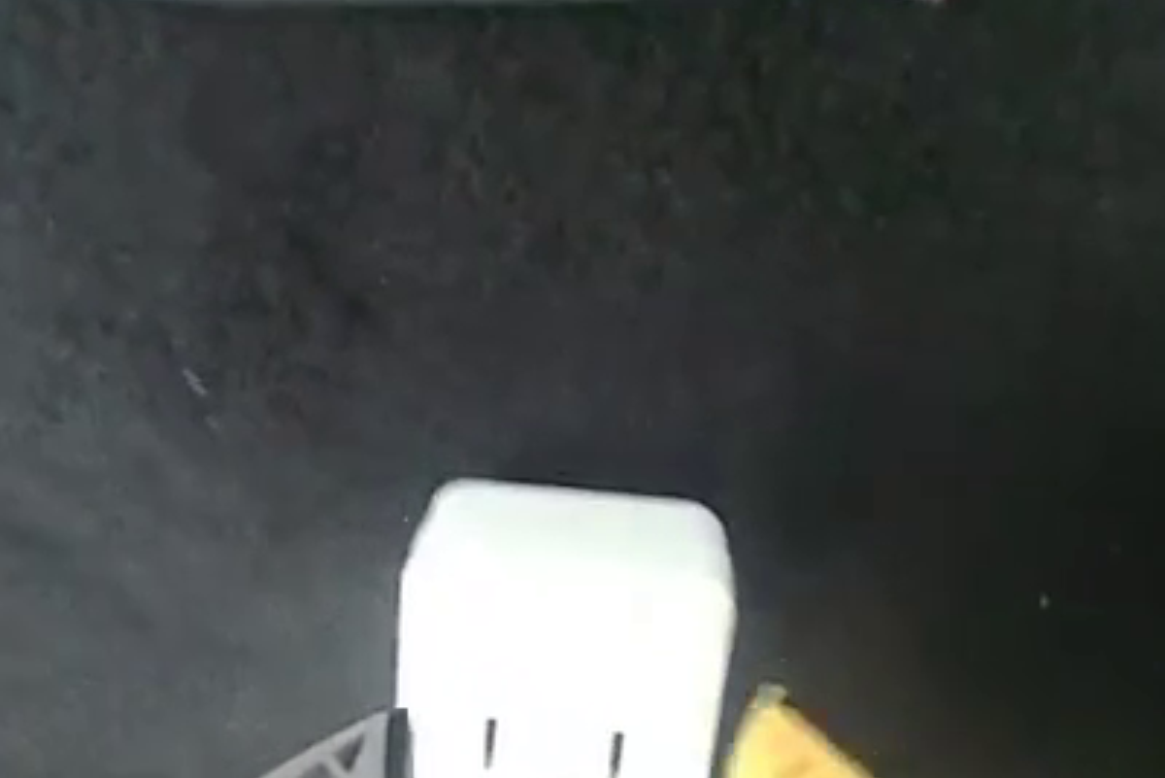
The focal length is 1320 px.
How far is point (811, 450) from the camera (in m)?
0.140
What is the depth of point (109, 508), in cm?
15.2
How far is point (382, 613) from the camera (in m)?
0.151
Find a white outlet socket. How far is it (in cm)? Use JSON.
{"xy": [560, 715], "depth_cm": 11.9}
